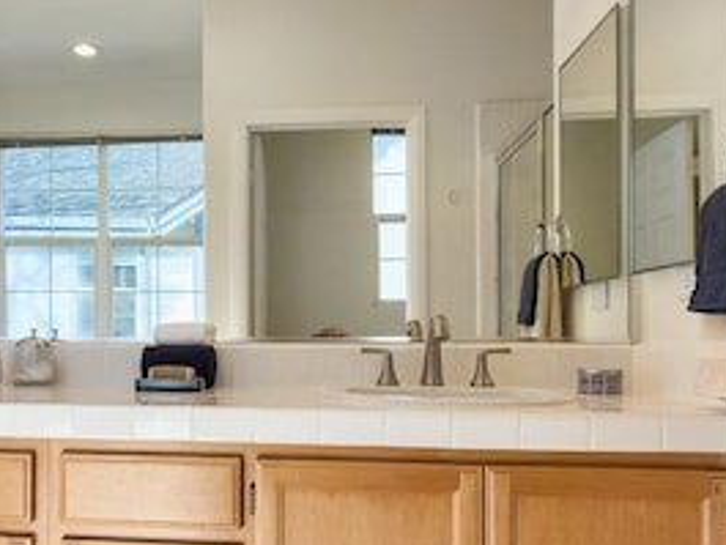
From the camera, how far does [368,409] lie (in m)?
1.57

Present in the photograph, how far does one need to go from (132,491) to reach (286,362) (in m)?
0.71

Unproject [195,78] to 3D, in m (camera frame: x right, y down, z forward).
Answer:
(-0.44, -0.50, 2.25)

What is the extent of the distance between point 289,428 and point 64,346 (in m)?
0.92

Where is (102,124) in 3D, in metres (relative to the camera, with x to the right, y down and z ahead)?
(-0.68, -0.38, 2.20)

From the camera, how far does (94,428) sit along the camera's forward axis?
152 centimetres

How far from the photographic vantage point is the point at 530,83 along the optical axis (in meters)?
2.29

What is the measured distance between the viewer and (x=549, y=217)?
2.27m

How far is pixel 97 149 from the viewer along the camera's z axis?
2201mm

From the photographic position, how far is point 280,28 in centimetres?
226

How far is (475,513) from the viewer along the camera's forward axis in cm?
154

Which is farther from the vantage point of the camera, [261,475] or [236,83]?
[236,83]

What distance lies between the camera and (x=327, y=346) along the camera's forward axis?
2190mm

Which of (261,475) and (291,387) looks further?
(291,387)

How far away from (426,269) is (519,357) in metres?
0.31

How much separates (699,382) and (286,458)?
750 millimetres

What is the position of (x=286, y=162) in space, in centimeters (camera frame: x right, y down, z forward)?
(-20, -27, 223)

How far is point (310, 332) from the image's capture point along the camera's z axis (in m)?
2.20

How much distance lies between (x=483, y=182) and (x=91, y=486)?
1.23 m

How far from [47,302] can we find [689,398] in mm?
1509
